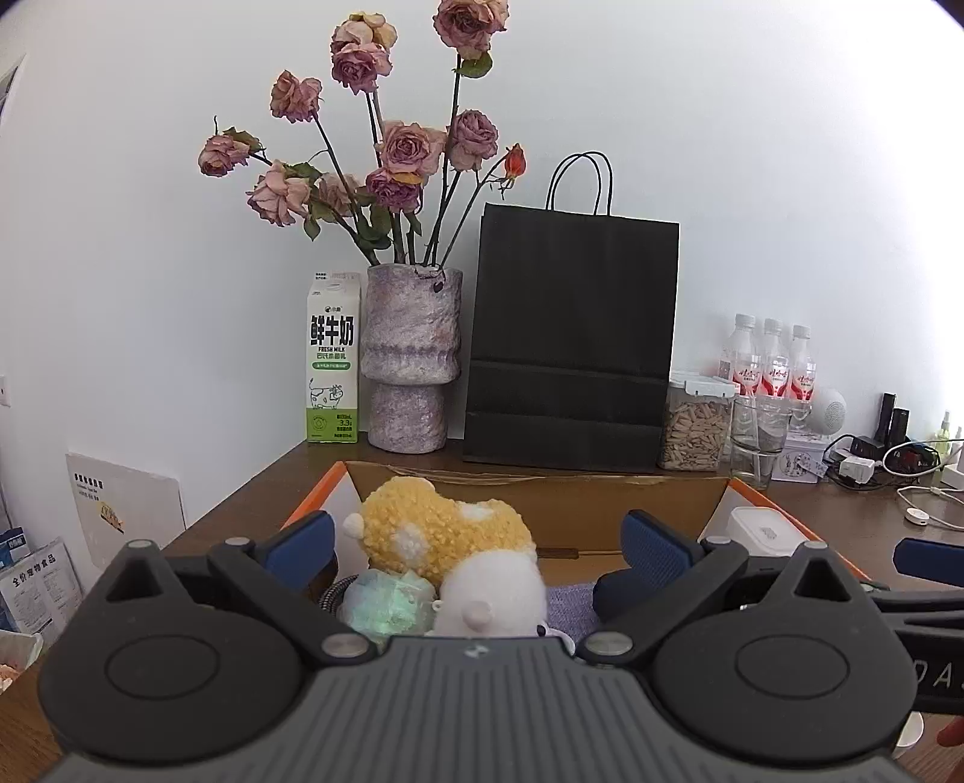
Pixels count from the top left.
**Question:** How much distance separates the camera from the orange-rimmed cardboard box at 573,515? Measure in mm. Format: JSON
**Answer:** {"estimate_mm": 341}

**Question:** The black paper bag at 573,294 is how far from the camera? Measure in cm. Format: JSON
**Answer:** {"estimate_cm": 52.8}

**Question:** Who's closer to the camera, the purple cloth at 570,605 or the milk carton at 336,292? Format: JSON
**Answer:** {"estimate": "purple cloth"}

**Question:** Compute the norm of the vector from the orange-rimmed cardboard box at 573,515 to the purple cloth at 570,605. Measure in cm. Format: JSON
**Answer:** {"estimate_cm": 8.7}

